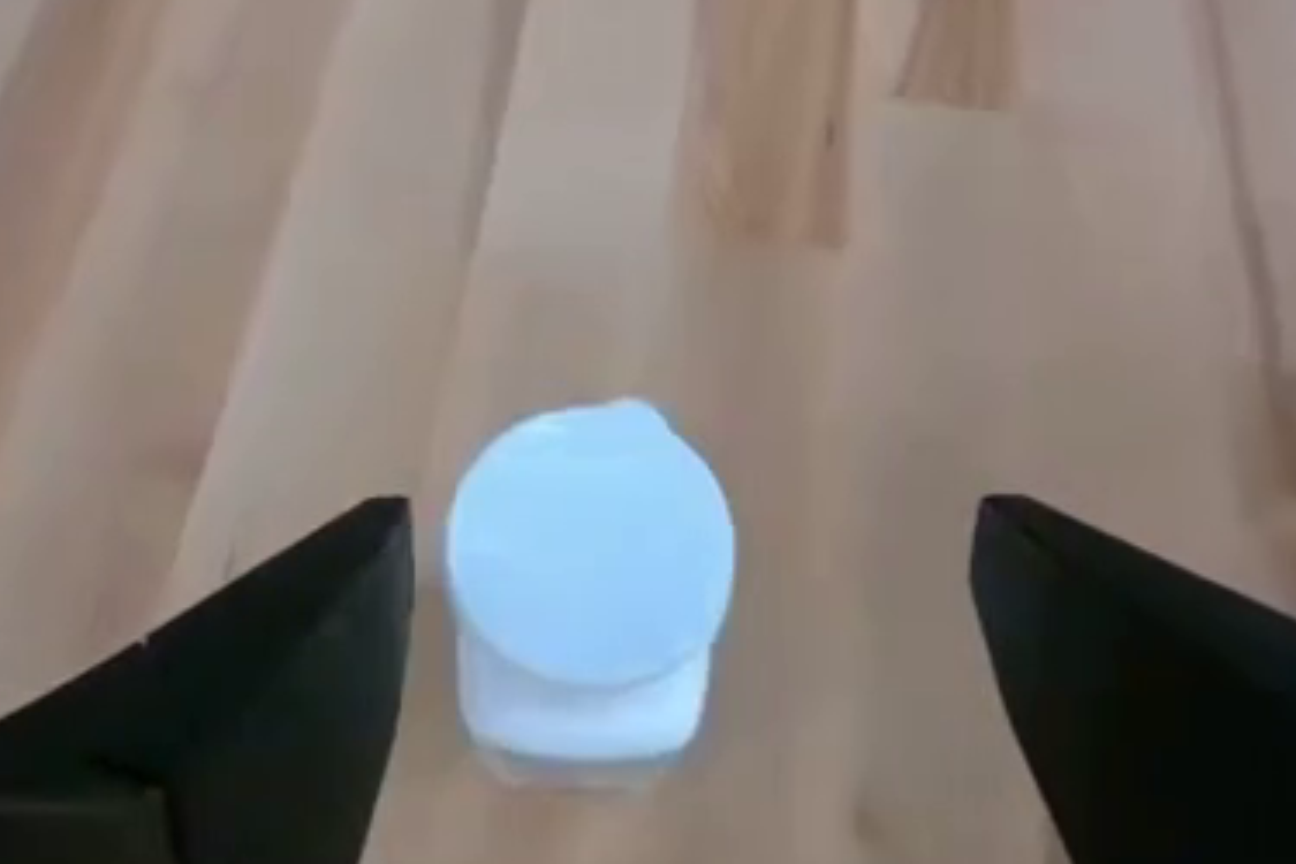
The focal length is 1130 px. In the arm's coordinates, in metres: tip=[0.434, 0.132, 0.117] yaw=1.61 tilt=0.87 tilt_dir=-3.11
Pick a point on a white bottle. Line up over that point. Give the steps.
White bottle: at (589, 527)
Where the gripper would land: (692, 668)
Gap right in the image ≈ -0.013 m
Gap up in the image ≈ 0.018 m
Image right, in the arm's axes = (cos(yaw), sin(yaw)) = (cos(1.61), sin(1.61)) = (-0.039, 0.999)
Image up, in the arm's axes = (-sin(yaw), cos(yaw)) = (-0.999, -0.039)
Move = gap right * image right + gap up * image up = -0.013 * (-0.039, 0.999) + 0.018 * (-0.999, -0.039) = (-0.017, -0.014) m
New position = tip + move = (0.434, 0.132) + (-0.017, -0.014) = (0.417, 0.118) m
Distance to move = sqrt((-0.017)^2 + (-0.014)^2) = 0.022 m
Lined up already (within 0.02 m)? 0.022 >= 0.02, so no
